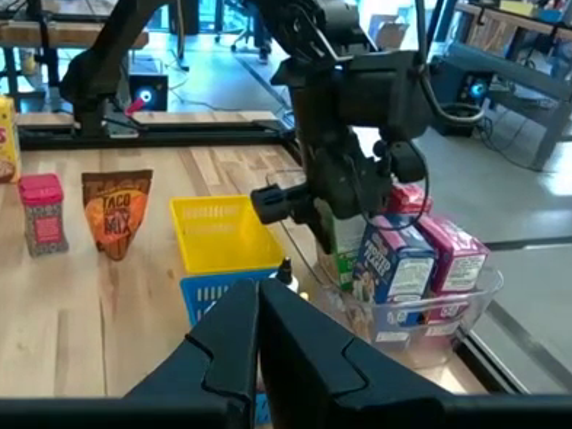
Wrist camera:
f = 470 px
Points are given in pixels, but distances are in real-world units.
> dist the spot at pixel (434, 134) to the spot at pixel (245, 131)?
~287.5 cm
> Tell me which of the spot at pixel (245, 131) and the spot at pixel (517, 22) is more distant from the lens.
The spot at pixel (517, 22)
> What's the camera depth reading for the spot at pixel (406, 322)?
~46.4 cm
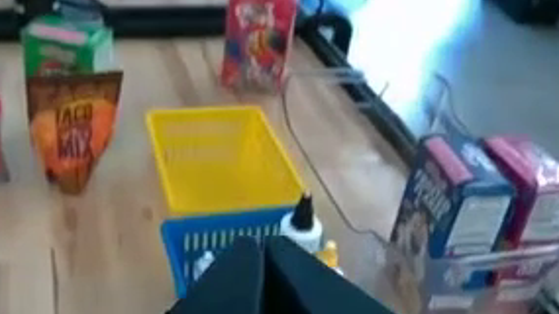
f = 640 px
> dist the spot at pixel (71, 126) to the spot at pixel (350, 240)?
~26.1 cm
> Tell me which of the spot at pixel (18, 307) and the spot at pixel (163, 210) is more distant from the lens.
The spot at pixel (163, 210)
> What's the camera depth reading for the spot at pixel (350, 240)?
~57.0 cm
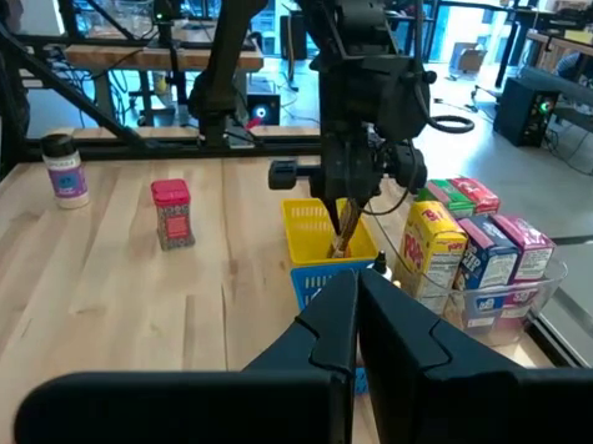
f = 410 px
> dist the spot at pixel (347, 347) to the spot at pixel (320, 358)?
~0.6 cm
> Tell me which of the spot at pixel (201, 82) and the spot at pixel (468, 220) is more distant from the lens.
The spot at pixel (201, 82)
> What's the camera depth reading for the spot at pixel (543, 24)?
~329.9 cm
